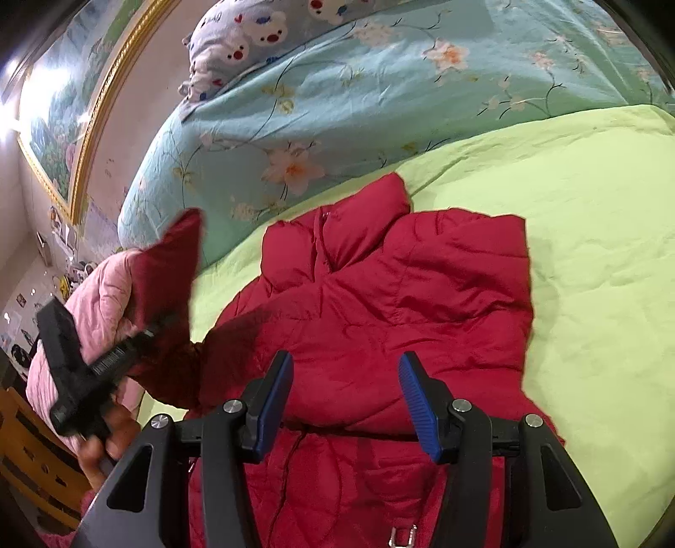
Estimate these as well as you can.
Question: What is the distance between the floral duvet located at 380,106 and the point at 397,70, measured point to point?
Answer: 0.067 metres

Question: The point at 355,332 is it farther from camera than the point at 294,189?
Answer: No

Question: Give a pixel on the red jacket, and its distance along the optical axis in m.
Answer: 401,304, 0.221 metres

